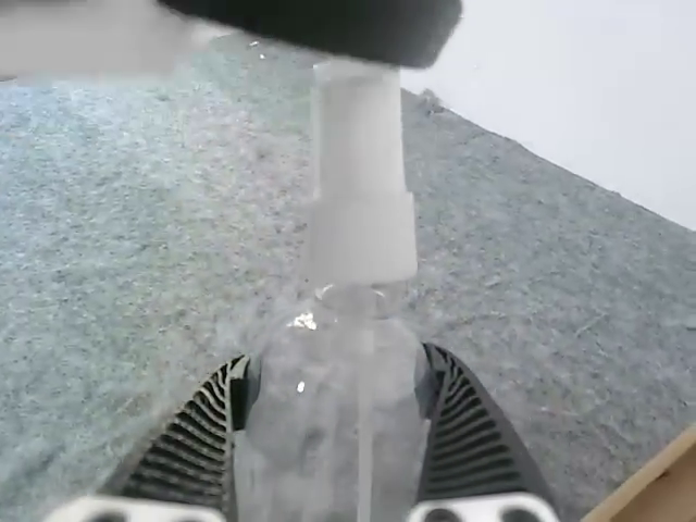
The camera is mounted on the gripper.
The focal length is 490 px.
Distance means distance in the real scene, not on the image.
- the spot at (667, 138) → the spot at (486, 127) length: 20 cm
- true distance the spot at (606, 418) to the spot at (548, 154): 33 cm
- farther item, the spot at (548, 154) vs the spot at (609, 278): The spot at (548, 154)
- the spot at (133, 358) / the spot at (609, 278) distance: 37 cm
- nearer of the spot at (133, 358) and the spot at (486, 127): The spot at (133, 358)
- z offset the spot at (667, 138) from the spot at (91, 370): 18 cm
